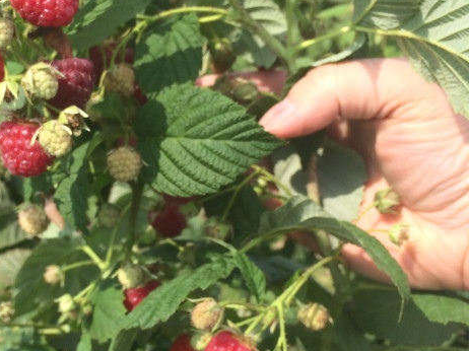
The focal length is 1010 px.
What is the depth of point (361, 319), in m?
0.421
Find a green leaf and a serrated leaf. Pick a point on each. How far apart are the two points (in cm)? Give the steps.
Green leaf: at (338, 229), depth: about 35.3 cm
Serrated leaf: at (197, 141), depth: about 34.0 cm
Difference in the image plane: about 5.9 cm
Depth difference = 35.3 - 34.0 = 1.3 cm
Straight-line distance = sqrt(difference in the image plane^2 + depth difference^2) = sqrt(5.9^2 + 1.3^2) = 6.0 cm
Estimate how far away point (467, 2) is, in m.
0.357
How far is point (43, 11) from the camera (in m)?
0.300
